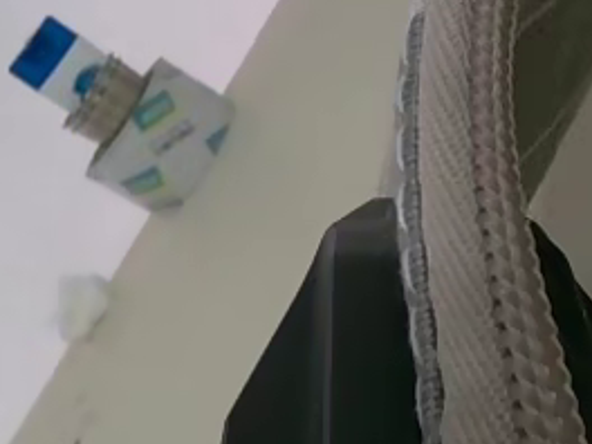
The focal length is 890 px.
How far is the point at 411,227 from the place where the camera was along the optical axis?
67mm

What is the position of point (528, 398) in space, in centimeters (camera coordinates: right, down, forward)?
(1.6, 1.2, 6.0)

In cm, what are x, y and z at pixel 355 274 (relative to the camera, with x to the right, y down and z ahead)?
(0.5, 0.4, 7.1)

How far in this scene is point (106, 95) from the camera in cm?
59.2

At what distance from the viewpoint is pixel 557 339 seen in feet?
0.210

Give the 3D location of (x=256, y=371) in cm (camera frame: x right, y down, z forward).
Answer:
(-0.3, 1.1, 7.0)

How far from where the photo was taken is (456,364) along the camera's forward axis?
0.203ft

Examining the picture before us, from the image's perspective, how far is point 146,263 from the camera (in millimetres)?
598

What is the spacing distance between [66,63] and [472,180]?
1.805 feet

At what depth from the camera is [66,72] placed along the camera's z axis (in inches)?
22.98

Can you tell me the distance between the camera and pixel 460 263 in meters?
0.064

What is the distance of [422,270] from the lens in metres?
0.065

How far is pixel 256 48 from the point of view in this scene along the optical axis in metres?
0.693
